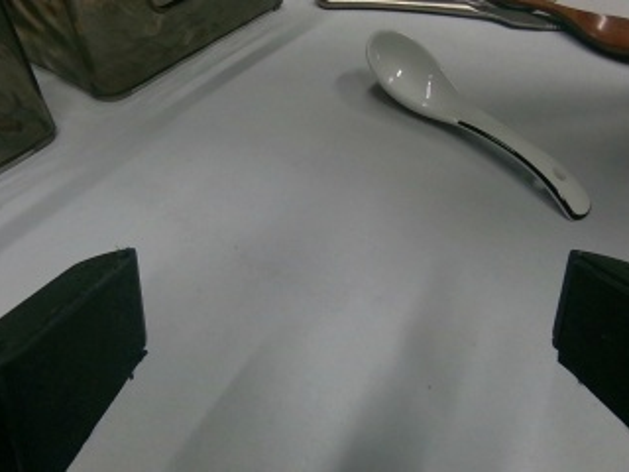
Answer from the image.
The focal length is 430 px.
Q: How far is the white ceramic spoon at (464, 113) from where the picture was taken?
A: 20.9 centimeters
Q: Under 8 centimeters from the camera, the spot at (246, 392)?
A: Nope
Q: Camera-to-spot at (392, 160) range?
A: 19.8 centimeters
